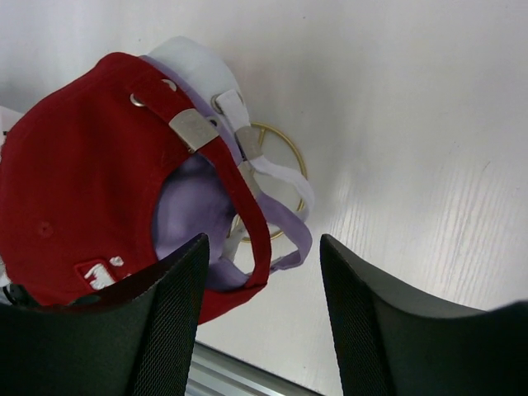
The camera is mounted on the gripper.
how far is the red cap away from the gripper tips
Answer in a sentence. The red cap sits 91 mm from the gripper's fingertips.
